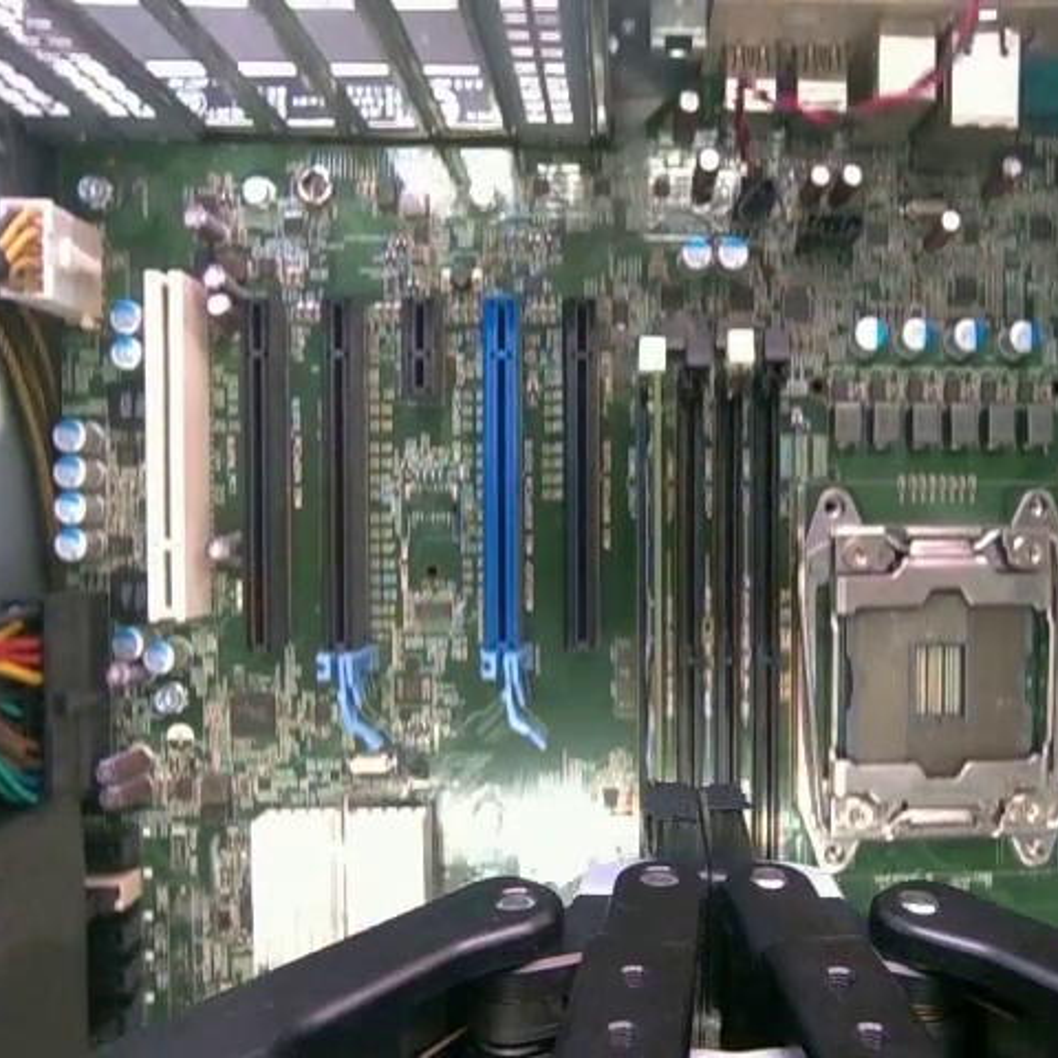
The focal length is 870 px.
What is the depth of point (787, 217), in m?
0.23
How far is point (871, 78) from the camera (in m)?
0.21
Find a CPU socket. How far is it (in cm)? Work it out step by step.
Pixel: (942, 673)
Endpoints: (946, 525), (946, 836)
Apparent span = 836 - 525 = 311 px
Physical span ≈ 8.4 cm
Depth = focal length × physical span / apparent span = 870 × 8.4 / 311 = 23.5 cm
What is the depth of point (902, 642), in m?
0.23
